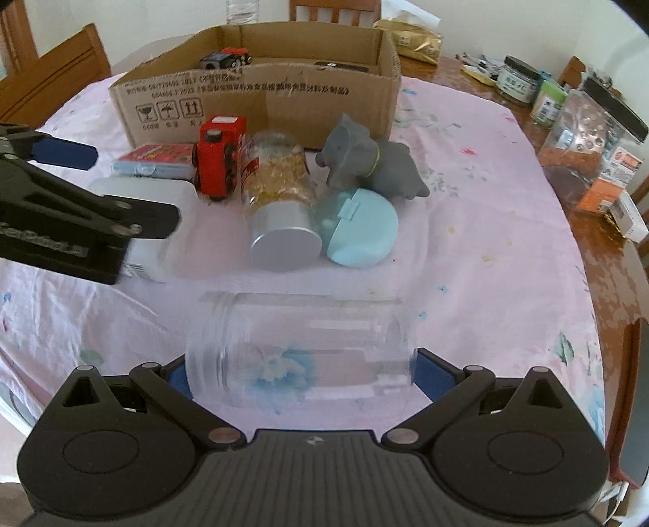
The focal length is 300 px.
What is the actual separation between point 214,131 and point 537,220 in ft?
0.908

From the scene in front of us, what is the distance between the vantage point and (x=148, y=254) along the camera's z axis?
0.148 m

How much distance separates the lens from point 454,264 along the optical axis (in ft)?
0.618

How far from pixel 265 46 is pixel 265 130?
9.94 inches

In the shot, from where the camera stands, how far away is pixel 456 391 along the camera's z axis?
73mm

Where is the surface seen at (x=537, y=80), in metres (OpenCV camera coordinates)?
(0.380, -0.337, 0.321)

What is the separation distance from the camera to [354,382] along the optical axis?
118 millimetres

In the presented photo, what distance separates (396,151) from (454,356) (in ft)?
0.454

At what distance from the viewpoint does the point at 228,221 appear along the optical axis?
7.89 inches

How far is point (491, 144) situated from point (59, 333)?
1.441ft

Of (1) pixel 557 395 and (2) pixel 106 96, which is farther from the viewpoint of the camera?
(2) pixel 106 96

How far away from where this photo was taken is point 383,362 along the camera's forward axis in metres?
0.119

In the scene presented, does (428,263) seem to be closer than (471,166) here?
Yes

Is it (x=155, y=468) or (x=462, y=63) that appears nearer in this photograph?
(x=155, y=468)

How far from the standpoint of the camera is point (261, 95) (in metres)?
0.195

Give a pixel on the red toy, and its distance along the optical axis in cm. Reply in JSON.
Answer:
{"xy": [218, 158], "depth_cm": 17.9}

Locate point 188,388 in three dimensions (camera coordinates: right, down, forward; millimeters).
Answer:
(-47, 41, 101)

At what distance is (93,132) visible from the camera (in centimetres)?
26.9
